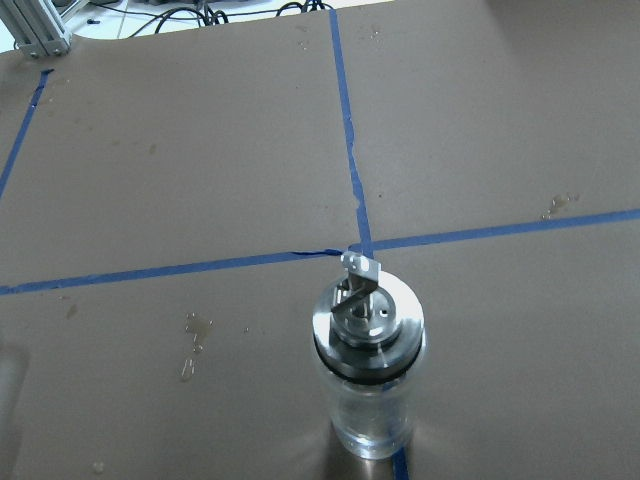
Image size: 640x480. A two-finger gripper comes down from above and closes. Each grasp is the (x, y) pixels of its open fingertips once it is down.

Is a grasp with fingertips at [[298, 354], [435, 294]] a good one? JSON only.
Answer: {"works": true}

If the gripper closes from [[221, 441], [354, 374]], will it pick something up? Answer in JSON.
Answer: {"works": false, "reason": "finger_hits_object"}

